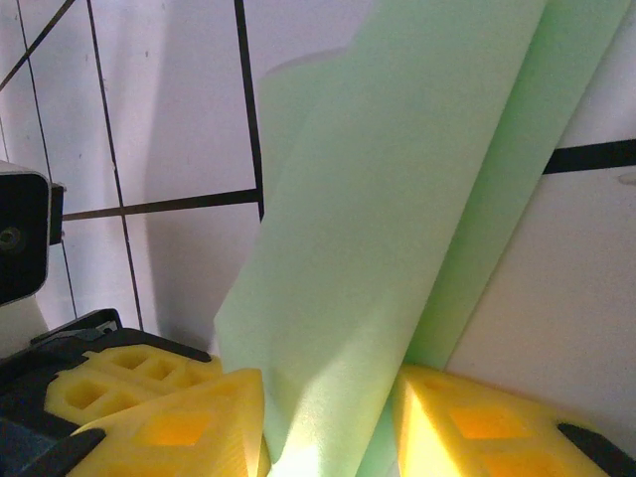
Please estimate how far the spot at pixel 295,443 lies from the spot at pixel 122,22. Report lengths in inches. Digits only.
7
Compute the depth of the spot at pixel 320,209 in camera coordinates. Report lengths in inches. Digits only.
4
In this picture, how far from the camera is the spot at pixel 344,418? Report lengths in inches. Digits only.
4
What's the depth of the spot at pixel 539,343 in this frame? Report lengths in inches. Digits only.
3
Tell which is farther away: the spot at pixel 295,443 or the spot at pixel 599,342.
spot at pixel 295,443
Report the depth value at the spot at pixel 122,22. Report lengths in inches. Digits only.
6
distance camera the spot at pixel 203,238
Report lengths in inches. Digits only.
6
